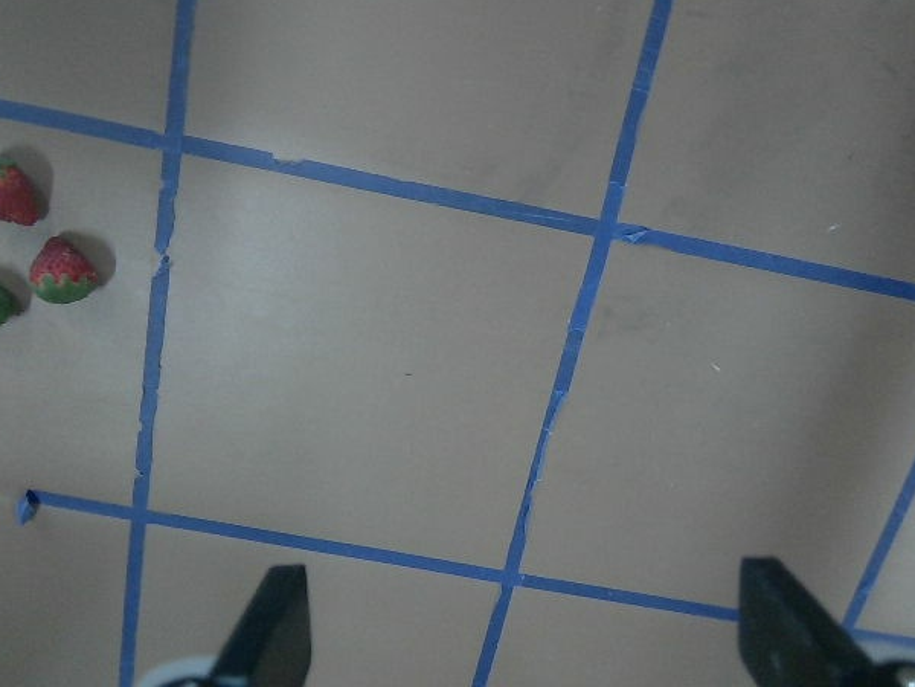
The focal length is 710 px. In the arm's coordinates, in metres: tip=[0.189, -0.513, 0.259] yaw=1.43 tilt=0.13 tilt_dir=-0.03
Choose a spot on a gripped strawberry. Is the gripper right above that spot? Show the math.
Gripped strawberry: pixel (3, 191)
Going straight down, the gripper lands at: (483, 319)
Offset right in the picture ≈ -0.247 m
Offset up in the picture ≈ 0.081 m
Picture right, in the arm's axes = (cos(yaw), sin(yaw)) = (cos(1.43), sin(1.43)) = (0.140, 0.990)
Picture up, in the arm's axes = (-sin(yaw), cos(yaw)) = (-0.990, 0.140)
Move = offset right × picture right + offset up × picture up = -0.247 × (0.140, 0.990) + 0.081 × (-0.990, 0.140) = (-0.115, -0.233) m
Target = tip + move = (0.189, -0.513) + (-0.115, -0.233) = (0.074, -0.746) m
Distance to move = √((-0.115)² + (-0.233)²) = 0.260 m
Lined up (within 0.02 m)? 0.260 ≥ 0.02, so no
